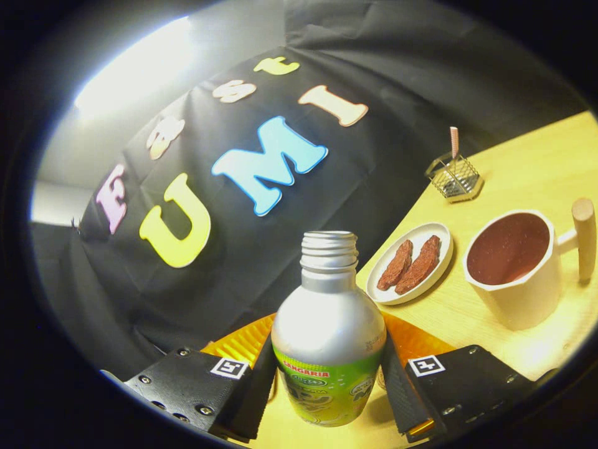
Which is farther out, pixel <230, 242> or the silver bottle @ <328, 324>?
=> pixel <230, 242>
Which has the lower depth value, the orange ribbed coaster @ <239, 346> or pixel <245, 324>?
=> the orange ribbed coaster @ <239, 346>
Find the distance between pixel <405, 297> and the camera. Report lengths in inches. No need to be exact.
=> 9 in
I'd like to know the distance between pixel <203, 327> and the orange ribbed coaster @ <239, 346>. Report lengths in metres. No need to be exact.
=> 0.65 m
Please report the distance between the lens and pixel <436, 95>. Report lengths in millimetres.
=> 510 mm
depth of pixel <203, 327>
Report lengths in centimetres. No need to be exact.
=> 57 cm
